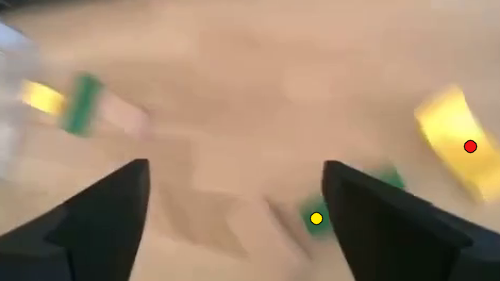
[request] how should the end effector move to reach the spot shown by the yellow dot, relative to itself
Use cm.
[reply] right 7.0 cm, then down 10.8 cm, then forward 11.5 cm
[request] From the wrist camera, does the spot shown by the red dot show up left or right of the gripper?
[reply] right
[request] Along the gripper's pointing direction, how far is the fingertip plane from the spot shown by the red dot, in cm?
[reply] 8.7 cm
